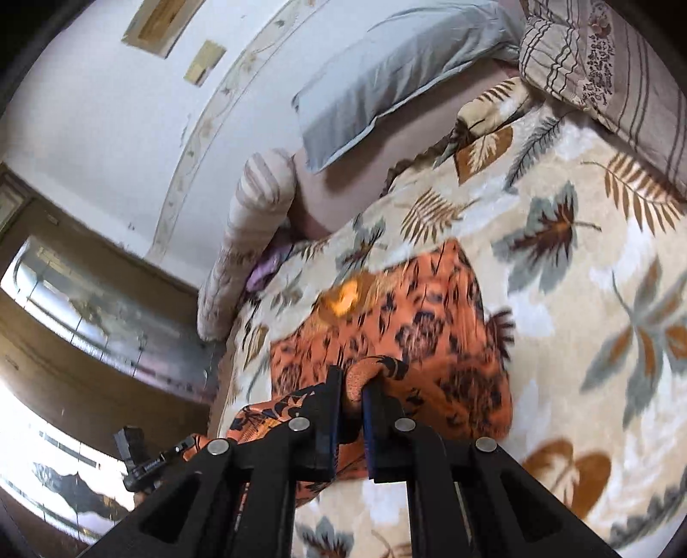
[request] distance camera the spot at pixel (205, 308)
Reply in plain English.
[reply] 32.7 in.
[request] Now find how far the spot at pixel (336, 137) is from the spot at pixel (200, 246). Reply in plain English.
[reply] Estimated: 39.5 in.
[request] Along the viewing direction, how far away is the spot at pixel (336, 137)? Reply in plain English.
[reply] Close to 18.5 in.
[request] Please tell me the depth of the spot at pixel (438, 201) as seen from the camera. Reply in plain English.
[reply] Looks like 17.3 in.
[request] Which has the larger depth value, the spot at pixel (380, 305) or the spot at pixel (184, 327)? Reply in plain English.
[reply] The spot at pixel (184, 327), by depth.
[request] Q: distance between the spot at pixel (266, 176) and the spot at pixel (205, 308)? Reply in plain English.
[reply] About 20.4 in, straight-line.
